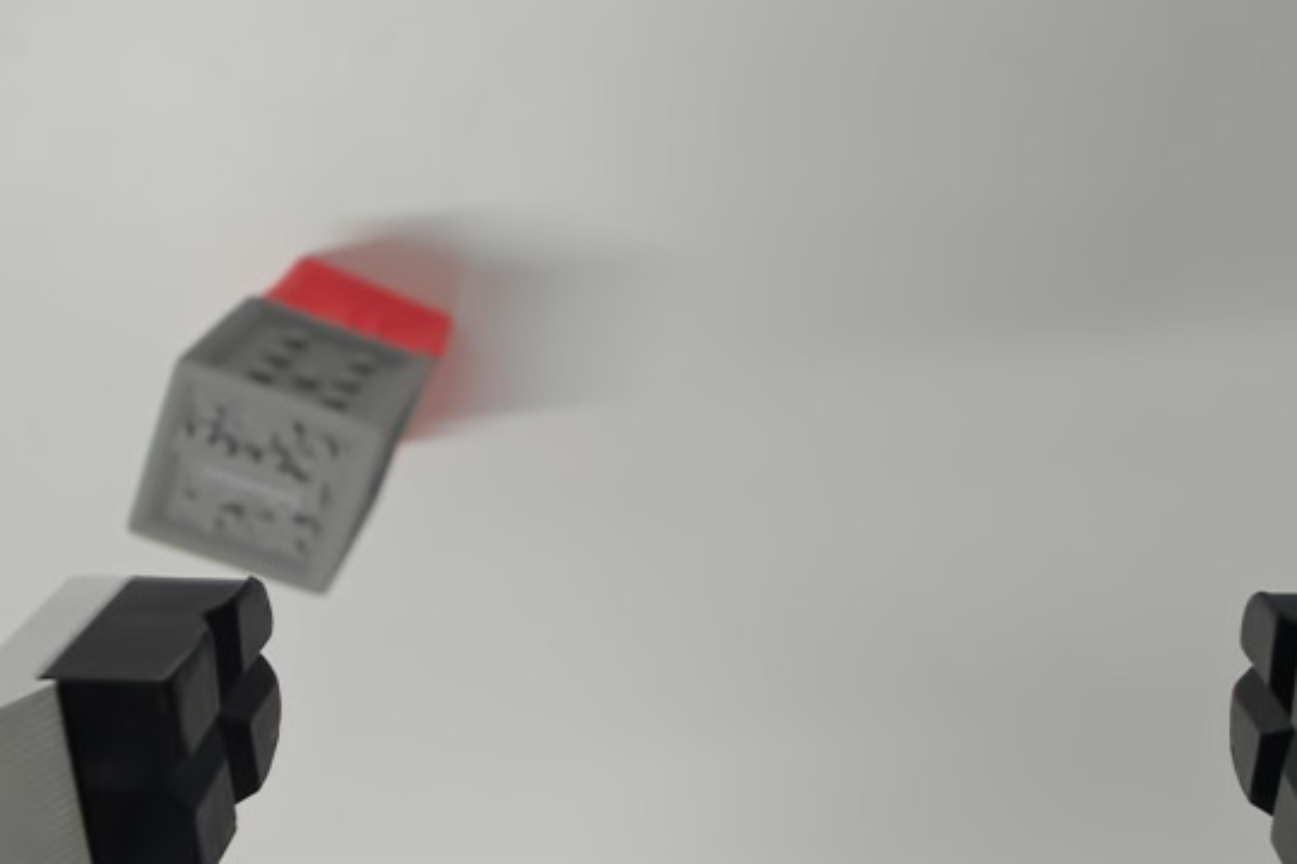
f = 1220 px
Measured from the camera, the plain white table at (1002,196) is 420mm away.
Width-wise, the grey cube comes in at 58mm.
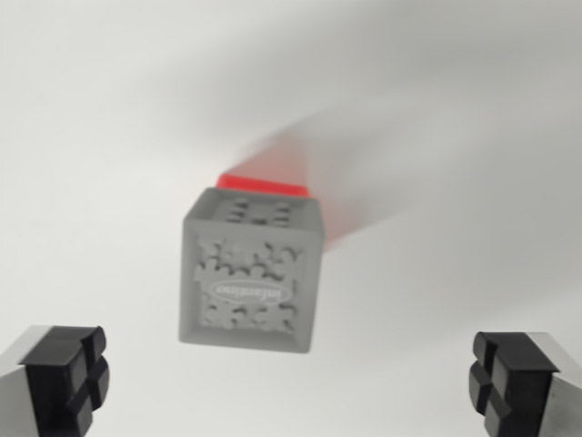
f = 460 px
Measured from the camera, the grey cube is 185mm away.
